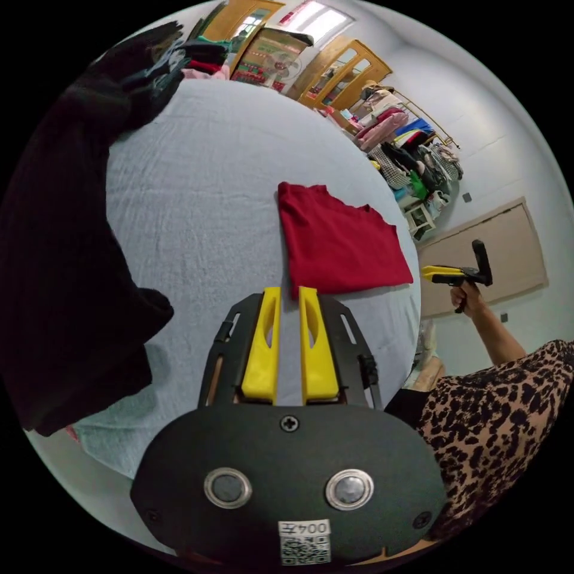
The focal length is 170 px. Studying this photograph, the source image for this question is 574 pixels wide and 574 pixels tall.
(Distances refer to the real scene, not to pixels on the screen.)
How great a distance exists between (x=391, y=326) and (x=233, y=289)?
34.3cm

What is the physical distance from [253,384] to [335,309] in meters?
0.07

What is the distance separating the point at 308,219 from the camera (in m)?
0.26

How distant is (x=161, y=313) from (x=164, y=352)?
0.07m

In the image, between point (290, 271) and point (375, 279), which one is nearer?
point (290, 271)

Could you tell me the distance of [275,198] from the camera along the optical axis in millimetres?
256

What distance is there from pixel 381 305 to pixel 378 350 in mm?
96

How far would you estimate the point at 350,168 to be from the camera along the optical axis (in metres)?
0.46

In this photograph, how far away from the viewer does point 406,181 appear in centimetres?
119.2

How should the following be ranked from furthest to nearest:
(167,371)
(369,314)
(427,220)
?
(427,220)
(369,314)
(167,371)

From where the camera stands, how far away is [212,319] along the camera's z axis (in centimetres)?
17.0

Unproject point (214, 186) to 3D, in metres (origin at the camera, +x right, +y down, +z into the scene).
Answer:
(-0.108, -0.156, 0.205)

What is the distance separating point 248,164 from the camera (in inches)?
9.68

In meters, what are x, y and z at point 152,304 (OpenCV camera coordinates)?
(-0.091, 0.007, 0.091)

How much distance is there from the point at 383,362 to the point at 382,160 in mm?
1780

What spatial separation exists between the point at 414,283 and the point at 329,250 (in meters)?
0.44

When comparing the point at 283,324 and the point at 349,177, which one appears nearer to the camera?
the point at 283,324

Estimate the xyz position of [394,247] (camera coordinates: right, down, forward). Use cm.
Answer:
(30.7, -13.2, 42.3)

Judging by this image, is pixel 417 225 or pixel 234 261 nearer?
pixel 234 261

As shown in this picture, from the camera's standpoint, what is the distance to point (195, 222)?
0.593 ft

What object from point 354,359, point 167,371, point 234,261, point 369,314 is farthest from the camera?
point 369,314

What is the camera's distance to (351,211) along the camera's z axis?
346 millimetres

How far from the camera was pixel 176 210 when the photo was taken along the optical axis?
0.560 feet
